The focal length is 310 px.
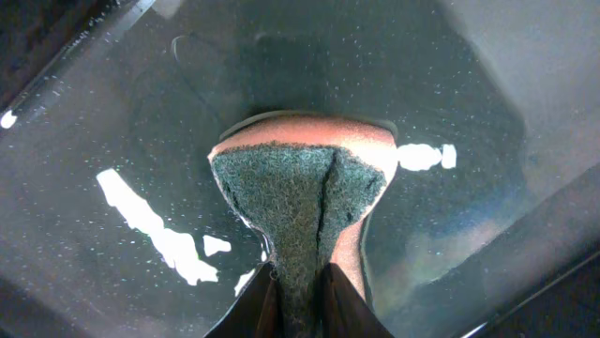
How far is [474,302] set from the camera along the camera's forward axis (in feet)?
0.401

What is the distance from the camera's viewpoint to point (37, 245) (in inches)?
4.12

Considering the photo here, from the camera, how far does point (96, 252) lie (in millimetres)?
107

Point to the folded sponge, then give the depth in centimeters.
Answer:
[300, 188], 7.7 centimeters

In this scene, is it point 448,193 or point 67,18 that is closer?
point 67,18

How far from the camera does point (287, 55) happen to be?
0.302ft

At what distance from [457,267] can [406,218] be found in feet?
0.101

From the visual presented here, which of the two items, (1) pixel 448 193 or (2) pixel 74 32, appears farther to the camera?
(1) pixel 448 193

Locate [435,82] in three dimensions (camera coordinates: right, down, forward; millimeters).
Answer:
(43, -28, 97)

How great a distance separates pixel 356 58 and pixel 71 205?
10.5 cm

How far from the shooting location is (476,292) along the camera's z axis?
12.1 centimetres

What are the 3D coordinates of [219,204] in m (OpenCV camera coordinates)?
(-0.028, 0.012, 0.104)

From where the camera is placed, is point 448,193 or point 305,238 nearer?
point 305,238

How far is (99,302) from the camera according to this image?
112 millimetres

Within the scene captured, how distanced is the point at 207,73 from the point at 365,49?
1.91 inches

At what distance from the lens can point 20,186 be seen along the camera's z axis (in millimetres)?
98

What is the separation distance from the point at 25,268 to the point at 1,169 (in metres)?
0.036

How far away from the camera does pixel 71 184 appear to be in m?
0.099
